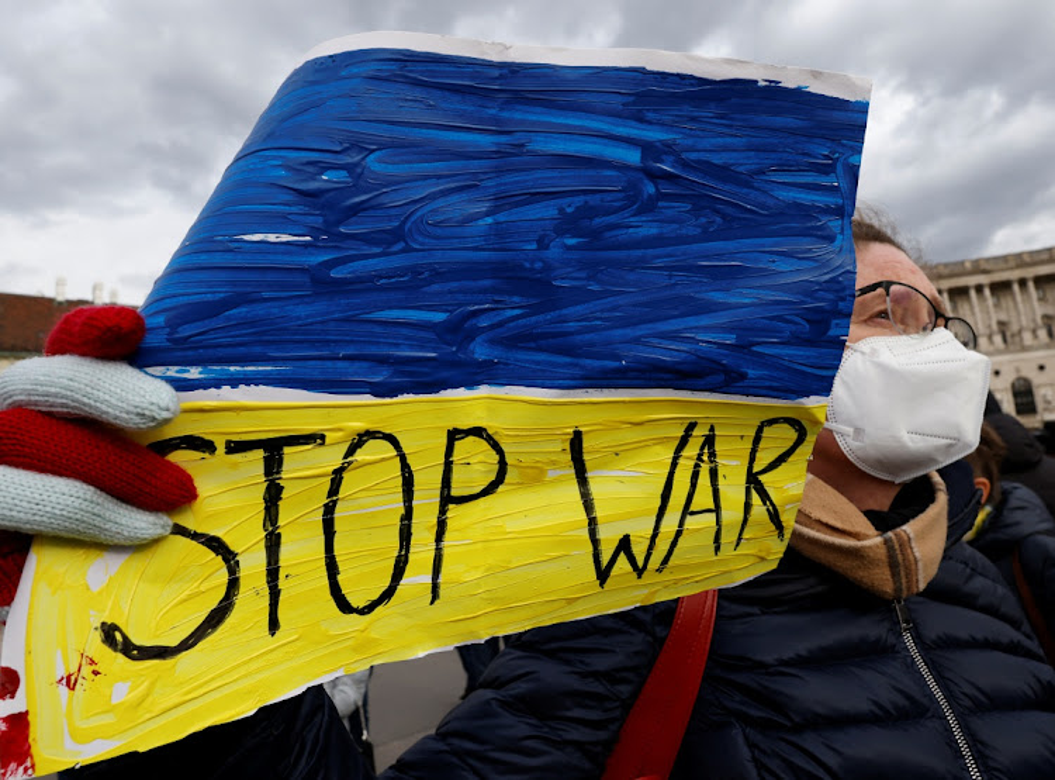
So how far away from us is pixel (x=810, y=563) in this picture?
67.0cm
distance camera the black-rimmed eyeglasses located at (x=917, y=311)
76.1cm
Quick one: depth of the white ffp2 face mask located at (x=908, y=403)?
70.9cm
Need depth of pixel (x=89, y=456) from the camera.
40.9cm
Depth to the tan scarf located at (x=868, y=545), please.
64.4cm
